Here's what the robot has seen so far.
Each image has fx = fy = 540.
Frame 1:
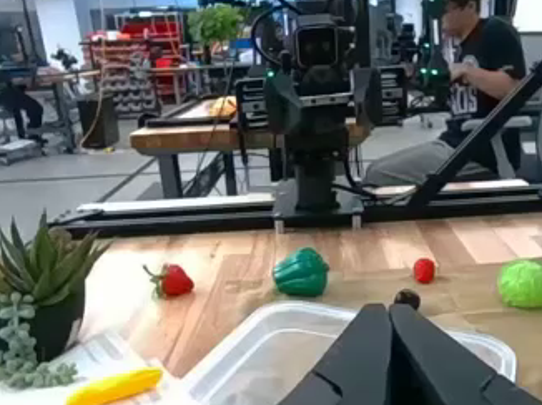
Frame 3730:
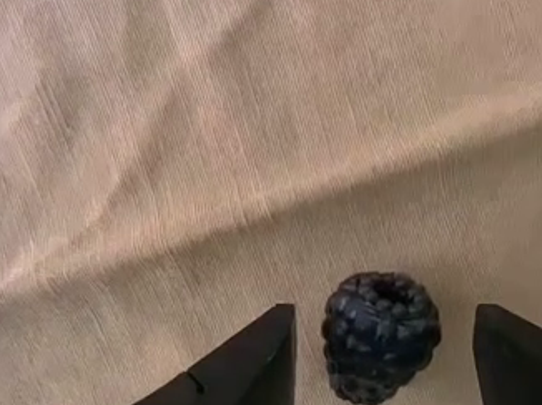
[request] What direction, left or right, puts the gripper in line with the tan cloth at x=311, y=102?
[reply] left
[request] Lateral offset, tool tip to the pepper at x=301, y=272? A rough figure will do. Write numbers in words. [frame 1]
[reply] left fifty-six millimetres
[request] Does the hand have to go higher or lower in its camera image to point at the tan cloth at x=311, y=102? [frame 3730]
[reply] up
